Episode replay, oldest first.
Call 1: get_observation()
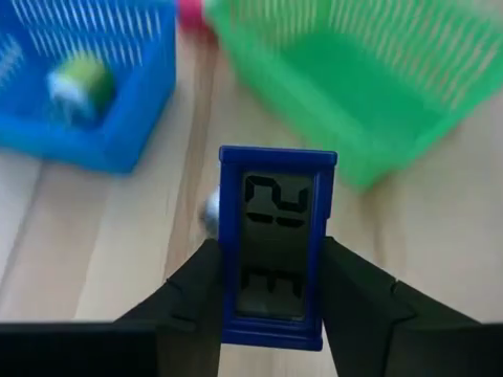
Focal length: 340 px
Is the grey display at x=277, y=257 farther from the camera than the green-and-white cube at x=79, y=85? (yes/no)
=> No
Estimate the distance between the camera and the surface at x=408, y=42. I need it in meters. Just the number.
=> 0.225
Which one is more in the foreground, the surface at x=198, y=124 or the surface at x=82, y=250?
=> surface at x=82, y=250
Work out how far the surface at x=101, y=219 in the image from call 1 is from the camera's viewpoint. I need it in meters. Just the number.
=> 0.199
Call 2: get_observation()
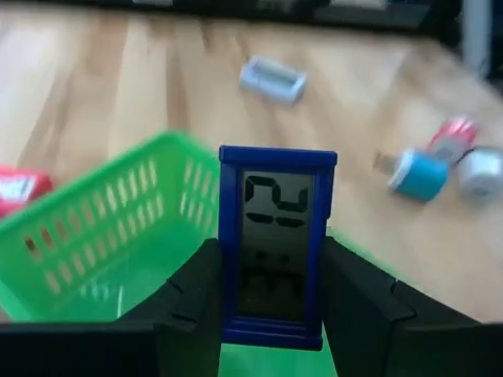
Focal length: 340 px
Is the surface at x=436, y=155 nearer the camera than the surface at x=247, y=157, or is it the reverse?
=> surface at x=247, y=157
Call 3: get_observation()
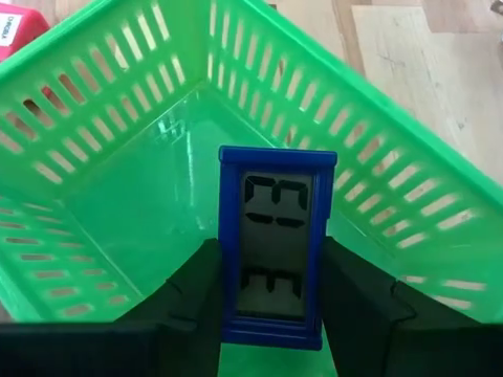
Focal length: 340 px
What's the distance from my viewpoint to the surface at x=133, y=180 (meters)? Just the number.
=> 0.147
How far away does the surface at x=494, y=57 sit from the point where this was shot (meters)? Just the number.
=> 0.191
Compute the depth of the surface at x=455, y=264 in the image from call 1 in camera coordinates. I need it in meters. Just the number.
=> 0.178
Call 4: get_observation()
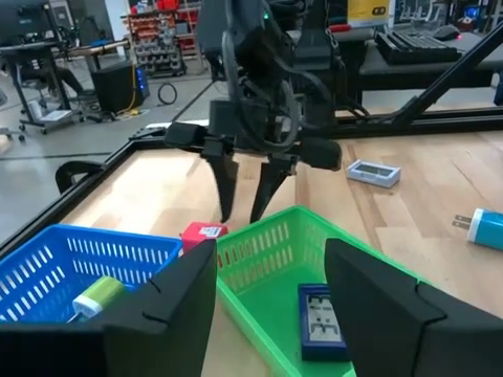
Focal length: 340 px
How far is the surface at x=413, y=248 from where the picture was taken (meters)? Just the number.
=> 0.335
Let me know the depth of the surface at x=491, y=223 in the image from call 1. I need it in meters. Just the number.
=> 0.188
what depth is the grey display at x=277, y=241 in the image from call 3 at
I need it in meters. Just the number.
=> 0.094
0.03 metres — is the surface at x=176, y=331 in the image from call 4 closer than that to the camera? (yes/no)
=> No
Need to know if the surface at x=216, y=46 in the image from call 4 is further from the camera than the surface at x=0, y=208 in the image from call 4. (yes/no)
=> No
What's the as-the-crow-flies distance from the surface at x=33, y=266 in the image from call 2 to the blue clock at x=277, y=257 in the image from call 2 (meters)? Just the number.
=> 0.114
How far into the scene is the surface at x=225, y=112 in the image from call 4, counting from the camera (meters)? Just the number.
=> 0.297
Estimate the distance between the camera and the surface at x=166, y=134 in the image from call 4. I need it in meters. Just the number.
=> 0.365
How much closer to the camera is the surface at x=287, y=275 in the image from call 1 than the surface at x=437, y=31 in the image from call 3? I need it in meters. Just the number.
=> 0.100
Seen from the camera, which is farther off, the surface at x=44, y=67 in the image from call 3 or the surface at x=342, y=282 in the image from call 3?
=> surface at x=44, y=67 in the image from call 3
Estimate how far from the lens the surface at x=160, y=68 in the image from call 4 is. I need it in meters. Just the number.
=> 4.957
